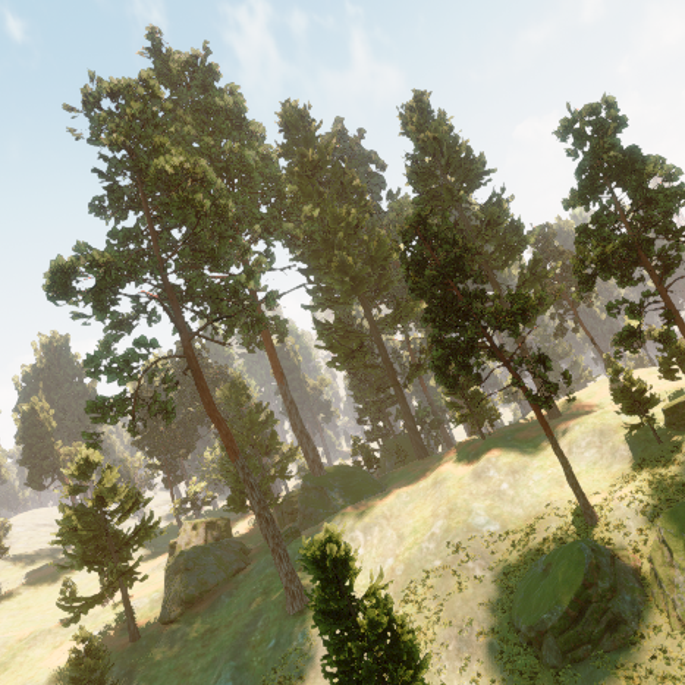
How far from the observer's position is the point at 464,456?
4671 centimetres

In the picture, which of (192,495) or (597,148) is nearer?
(597,148)

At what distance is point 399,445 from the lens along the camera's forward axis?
2648 inches

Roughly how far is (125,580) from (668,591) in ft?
124

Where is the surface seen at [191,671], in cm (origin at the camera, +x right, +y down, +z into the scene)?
(-1088, 2357, 3649)

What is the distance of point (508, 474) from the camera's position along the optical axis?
40.2 m

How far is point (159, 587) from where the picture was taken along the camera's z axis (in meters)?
51.5

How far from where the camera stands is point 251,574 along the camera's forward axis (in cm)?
4565

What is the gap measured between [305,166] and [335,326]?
2097cm

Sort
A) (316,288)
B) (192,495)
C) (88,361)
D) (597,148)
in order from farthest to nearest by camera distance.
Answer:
(192,495) > (316,288) > (88,361) > (597,148)

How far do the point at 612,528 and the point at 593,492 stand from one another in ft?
15.3

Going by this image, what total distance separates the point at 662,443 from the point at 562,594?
1510 centimetres

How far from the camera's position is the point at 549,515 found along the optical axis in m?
34.5

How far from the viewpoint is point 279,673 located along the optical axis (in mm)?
33375

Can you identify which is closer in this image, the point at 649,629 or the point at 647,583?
the point at 649,629

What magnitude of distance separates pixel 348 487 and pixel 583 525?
25786 mm

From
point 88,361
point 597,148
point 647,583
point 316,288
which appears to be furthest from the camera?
point 316,288

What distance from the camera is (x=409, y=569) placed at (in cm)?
3695

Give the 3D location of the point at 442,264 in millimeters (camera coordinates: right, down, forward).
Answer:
(6858, -5442, 31616)

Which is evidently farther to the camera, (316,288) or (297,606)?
(316,288)

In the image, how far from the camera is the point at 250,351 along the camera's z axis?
6153 centimetres

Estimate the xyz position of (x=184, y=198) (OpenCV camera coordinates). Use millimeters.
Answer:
(-12540, -11550, 36813)

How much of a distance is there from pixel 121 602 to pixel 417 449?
113ft
